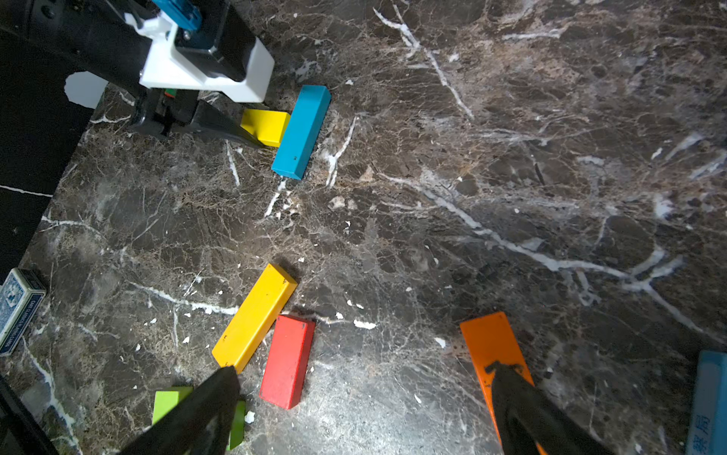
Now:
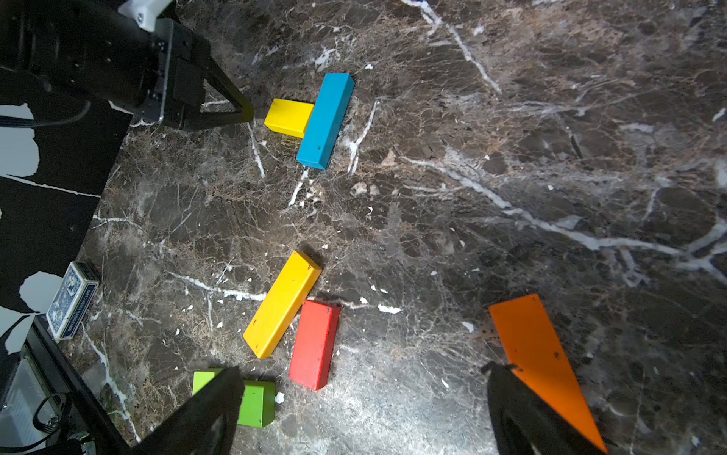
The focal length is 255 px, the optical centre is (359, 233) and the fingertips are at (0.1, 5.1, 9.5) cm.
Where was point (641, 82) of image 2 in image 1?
[594, 119]
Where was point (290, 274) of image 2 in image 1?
[265, 287]
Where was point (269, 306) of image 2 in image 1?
[241, 320]
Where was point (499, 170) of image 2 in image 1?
[470, 192]
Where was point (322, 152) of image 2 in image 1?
[298, 163]
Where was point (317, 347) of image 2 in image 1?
[291, 363]
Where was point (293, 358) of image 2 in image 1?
[265, 375]
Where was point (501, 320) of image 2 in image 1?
[471, 336]
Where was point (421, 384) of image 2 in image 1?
[395, 400]
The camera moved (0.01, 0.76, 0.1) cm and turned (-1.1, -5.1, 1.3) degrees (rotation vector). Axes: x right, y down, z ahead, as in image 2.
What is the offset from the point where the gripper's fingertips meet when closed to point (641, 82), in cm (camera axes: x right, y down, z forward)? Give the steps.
In image 1: (594, 119)
Lens distortion: small, but non-square pixels can throw off triangulation
Depth by eye ~ 16.5 cm
Right of the camera ~ 18.3 cm
Down from the camera ~ -9.2 cm
From the fingertips = (right, down, depth) - fingertips = (18.3, -9.2, 16.5) - (0.1, 5.1, 9.5) = (18.2, -14.3, 7.0) cm
Between the fingers? no
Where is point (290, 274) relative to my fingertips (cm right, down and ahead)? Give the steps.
In image 1: (265, 287)
Lens distortion: small
Without the rotation = (265, 287) rotated by (1.1, 5.1, -1.3) degrees = (291, 282)
Shift in y = 282 - 274 = 8 px, too small to triangulate
Depth by eye ~ 22.9 cm
Right of the camera ~ -6.2 cm
Down from the camera ~ 3.4 cm
From the fingertips = (right, down, depth) - fingertips = (-6.2, 3.4, 22.9) - (0.1, 5.1, 9.5) = (-6.3, -1.7, 13.4) cm
Between the fingers? no
